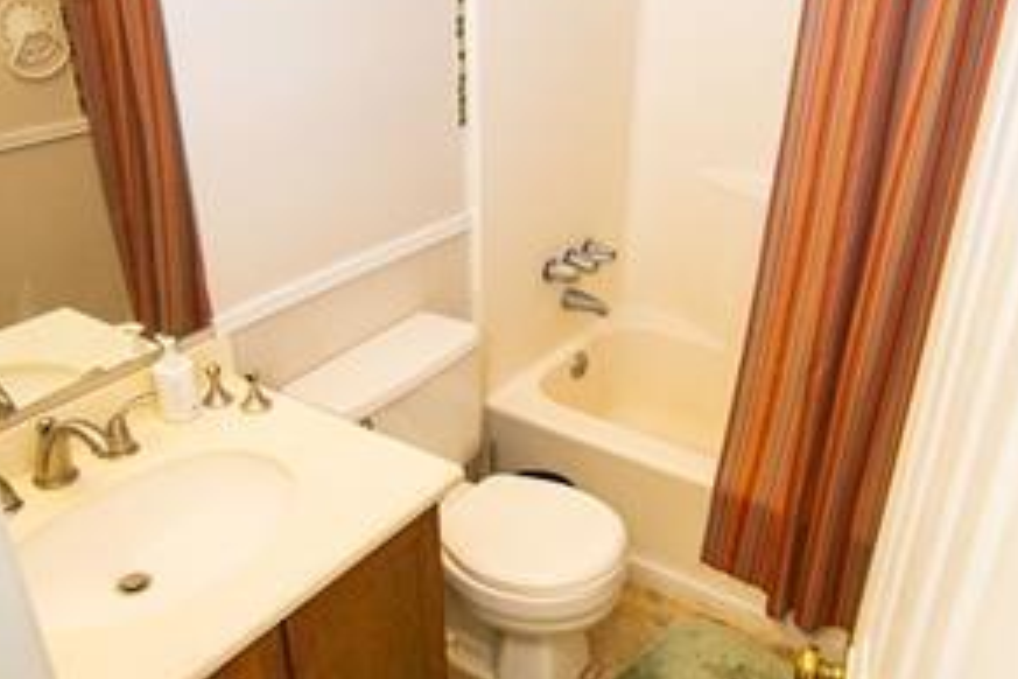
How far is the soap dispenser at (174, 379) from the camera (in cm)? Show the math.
Endpoints: (169, 339), (182, 419)
Real span ≈ 14.4 cm
Span in pixels = √((182 − 169)² + (419 − 339)²) = 81 px
Focal length ≈ 910 px
Distance from the camera = focal length × real span ÷ span in pixels = 910 × 14.4 ÷ 81 = 161.8 cm
